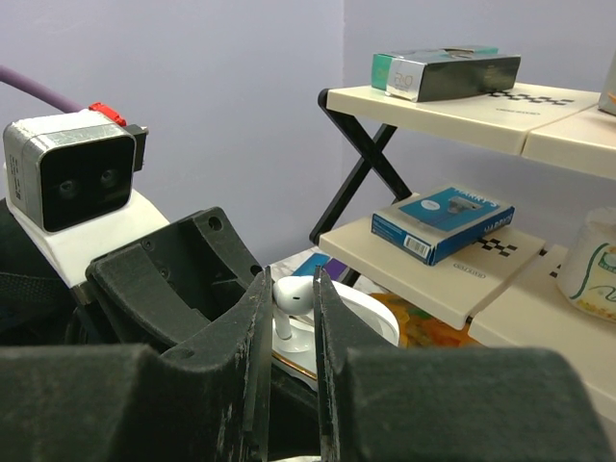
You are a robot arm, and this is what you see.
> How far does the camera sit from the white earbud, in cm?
13.8cm
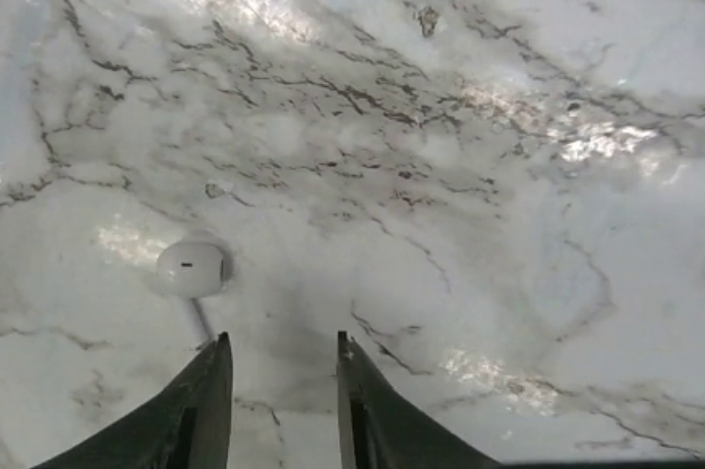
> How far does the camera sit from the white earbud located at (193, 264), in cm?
17.8cm
